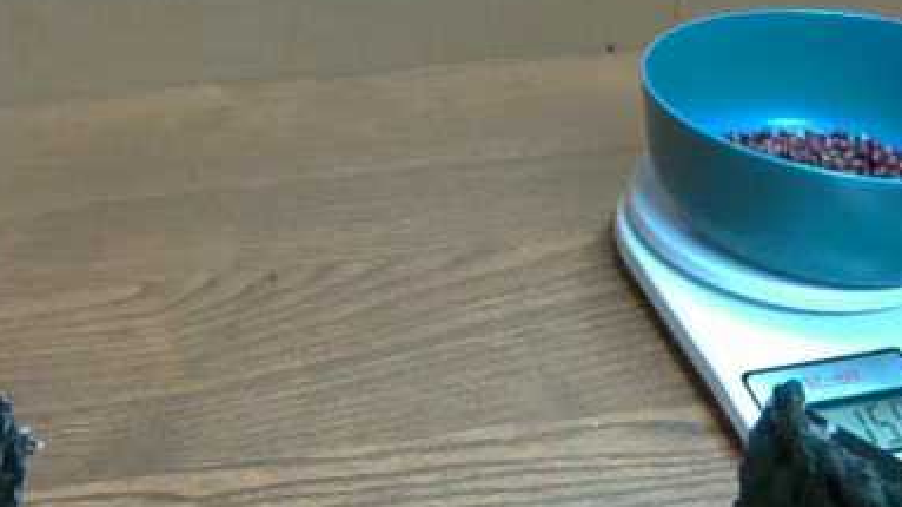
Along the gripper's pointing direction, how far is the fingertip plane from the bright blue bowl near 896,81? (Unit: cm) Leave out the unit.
29.0
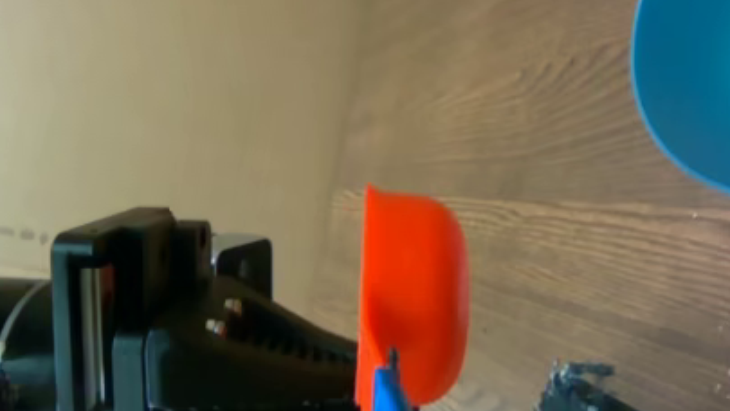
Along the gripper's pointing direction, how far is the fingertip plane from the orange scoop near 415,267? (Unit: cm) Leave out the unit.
5.7
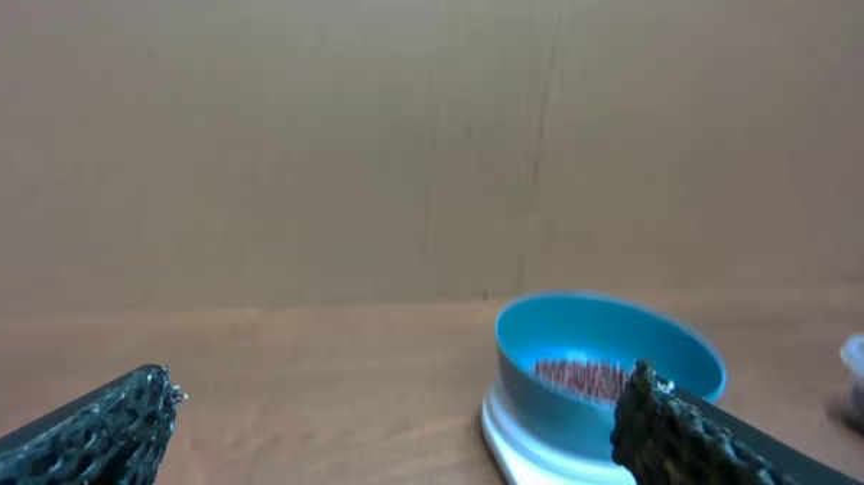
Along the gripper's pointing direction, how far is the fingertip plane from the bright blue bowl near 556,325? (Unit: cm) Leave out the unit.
29.6
